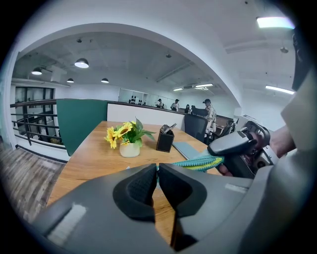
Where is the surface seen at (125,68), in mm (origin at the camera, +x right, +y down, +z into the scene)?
(-2006, -3492, 3530)

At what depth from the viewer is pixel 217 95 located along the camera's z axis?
3.764m

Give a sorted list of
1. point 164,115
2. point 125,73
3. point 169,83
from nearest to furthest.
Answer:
1. point 164,115
2. point 125,73
3. point 169,83

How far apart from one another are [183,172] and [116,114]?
0.894 m

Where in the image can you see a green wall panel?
[82, 121]

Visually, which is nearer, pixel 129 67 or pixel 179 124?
pixel 179 124

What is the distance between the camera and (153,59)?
2.655 meters

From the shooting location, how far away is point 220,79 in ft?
4.767

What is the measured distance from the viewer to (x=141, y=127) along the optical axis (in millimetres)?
379

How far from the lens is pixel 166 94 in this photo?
5.221 meters

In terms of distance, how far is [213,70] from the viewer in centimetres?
121.7

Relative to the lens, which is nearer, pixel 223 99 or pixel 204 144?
pixel 204 144

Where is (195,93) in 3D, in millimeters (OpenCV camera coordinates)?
(2576, -2378, 4726)

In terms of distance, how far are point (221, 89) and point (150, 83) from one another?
4.566 meters

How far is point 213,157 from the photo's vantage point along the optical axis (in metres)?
0.101

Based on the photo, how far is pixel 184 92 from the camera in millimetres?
5171

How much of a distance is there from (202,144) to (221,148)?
0.690 meters

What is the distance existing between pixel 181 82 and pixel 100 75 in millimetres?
5213
